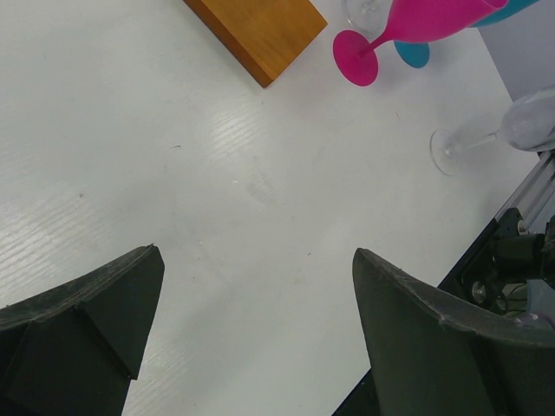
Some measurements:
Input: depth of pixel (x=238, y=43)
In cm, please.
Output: 37.2
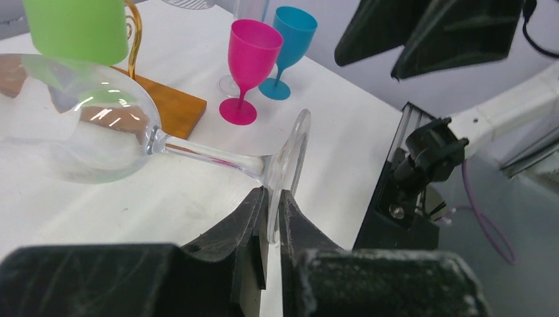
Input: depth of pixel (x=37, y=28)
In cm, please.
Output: 25.8
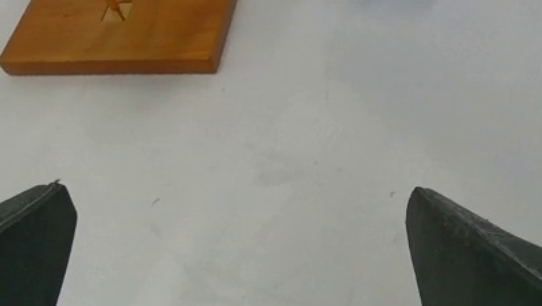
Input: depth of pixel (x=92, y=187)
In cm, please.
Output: 45.2
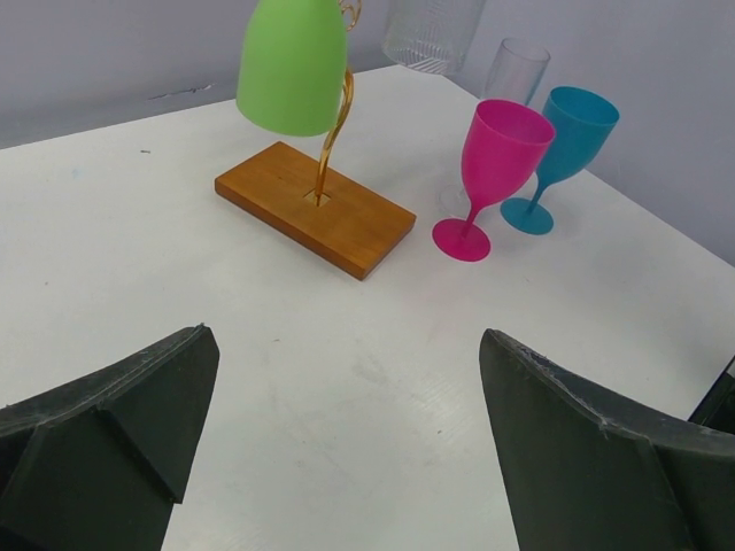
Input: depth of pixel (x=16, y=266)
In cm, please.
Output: 46.3
